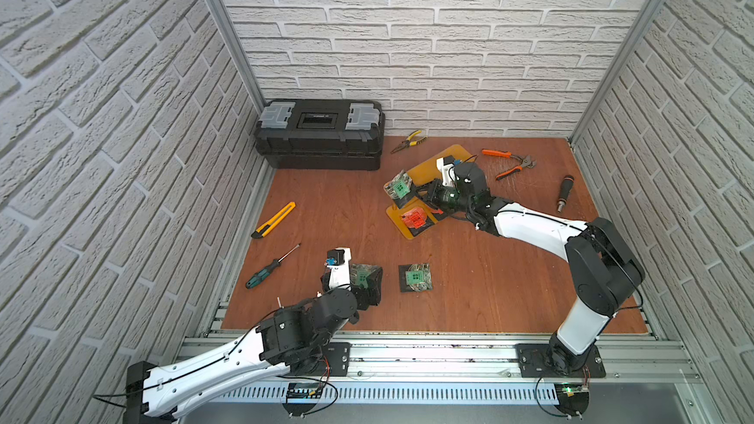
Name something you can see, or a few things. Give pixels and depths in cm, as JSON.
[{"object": "red tea bag large", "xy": [415, 219], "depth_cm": 98.8}, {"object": "yellow black pliers", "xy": [407, 143], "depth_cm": 120.3}, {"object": "green handled screwdriver", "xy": [259, 276], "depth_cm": 86.2}, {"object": "aluminium frame rail", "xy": [464, 363], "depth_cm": 76.9}, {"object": "orange black pliers", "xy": [527, 161], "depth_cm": 114.5}, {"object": "yellow utility knife", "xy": [261, 231], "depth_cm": 95.7}]
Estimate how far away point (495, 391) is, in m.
0.722
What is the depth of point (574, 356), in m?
0.638
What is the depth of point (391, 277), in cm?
88.5
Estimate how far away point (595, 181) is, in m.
1.151
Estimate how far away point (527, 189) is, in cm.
108.6
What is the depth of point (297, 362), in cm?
63.5
